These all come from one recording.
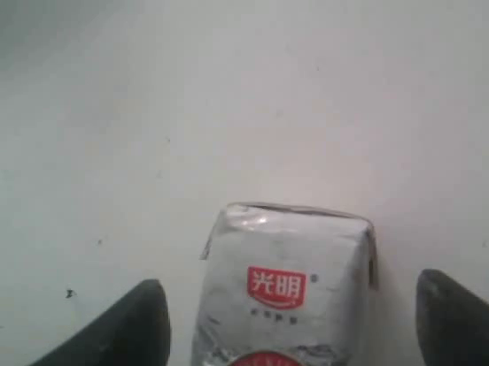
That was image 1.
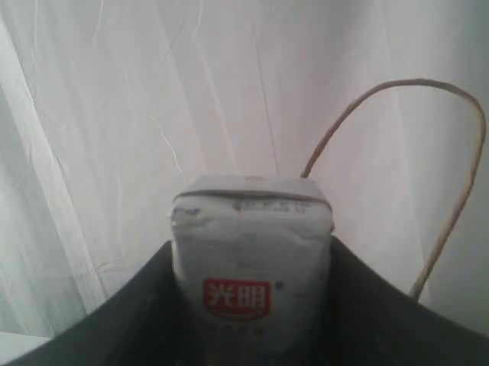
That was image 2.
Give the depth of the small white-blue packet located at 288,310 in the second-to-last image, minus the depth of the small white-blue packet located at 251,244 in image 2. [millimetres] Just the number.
28
